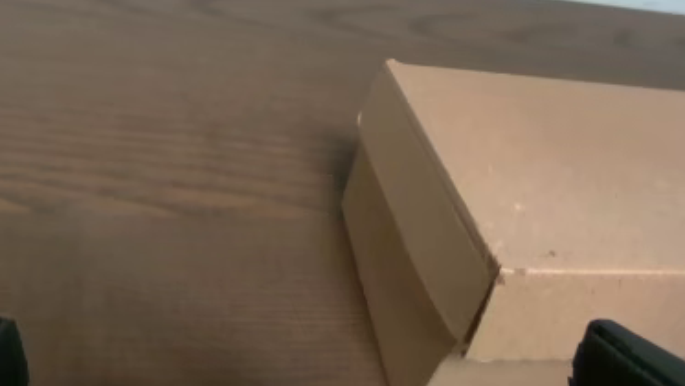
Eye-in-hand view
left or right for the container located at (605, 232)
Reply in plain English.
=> From the hand's current position, the container located at (605, 232) is to the right.
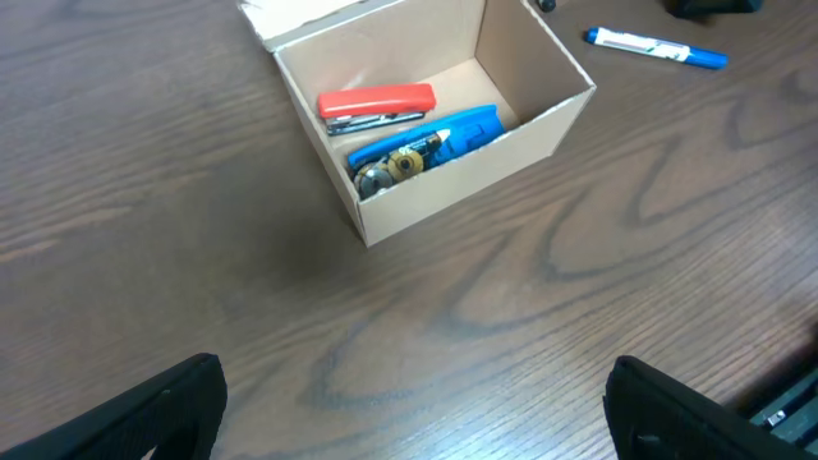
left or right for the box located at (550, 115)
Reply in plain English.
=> From the hand's current position, the box located at (550, 115) is to the right.
